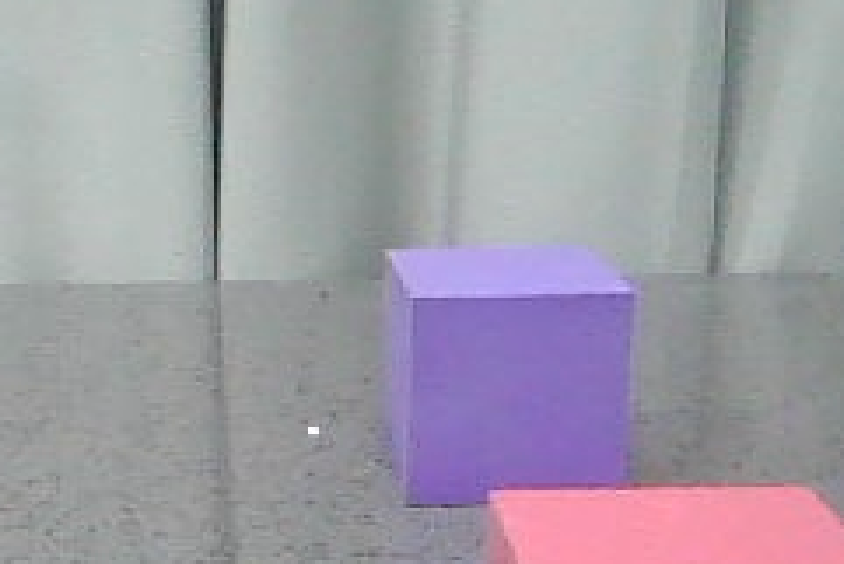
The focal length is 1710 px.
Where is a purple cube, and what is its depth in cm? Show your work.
Position in the image: (509, 338)
Edge pixels: (390, 374), (628, 374)
Span in pixels = 628 - 390 = 238 px
Physical span: about 6.4 cm
Depth = focal length * physical span / span in pixels = 1710 * 6.4 / 238 = 46.0 cm
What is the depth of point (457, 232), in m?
0.732
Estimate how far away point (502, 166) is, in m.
0.719
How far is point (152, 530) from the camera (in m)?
0.458
